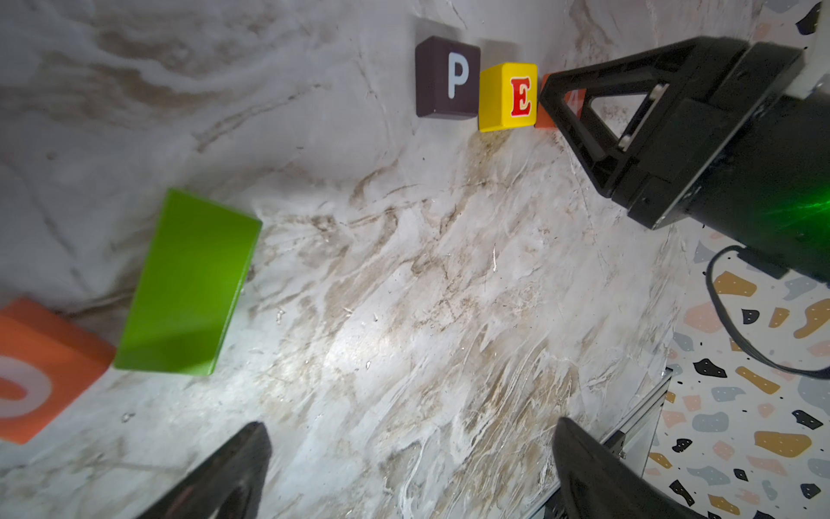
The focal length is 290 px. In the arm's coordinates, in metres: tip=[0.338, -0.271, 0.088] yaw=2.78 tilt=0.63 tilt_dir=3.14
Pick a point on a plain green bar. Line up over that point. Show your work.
Plain green bar: at (189, 283)
Where the gripper would land: (332, 338)
Offset right in the image ≈ -0.053 m
Offset up in the image ≈ 0.043 m
Image right, in the arm's axes = (cos(yaw), sin(yaw)) = (cos(2.78), sin(2.78)) = (-0.935, 0.354)
Image up, in the arm's axes = (-sin(yaw), cos(yaw)) = (-0.354, -0.935)
Move = offset right × image right + offset up × image up = -0.053 × (-0.935, 0.354) + 0.043 × (-0.354, -0.935) = (0.034, -0.059) m
Target = tip + move = (0.338, -0.271) + (0.034, -0.059) = (0.372, -0.330) m
Distance to move = √(0.034² + (-0.059)²) = 0.068 m
Already lined up (within 0.02 m)? 0.068 ≥ 0.02, so no
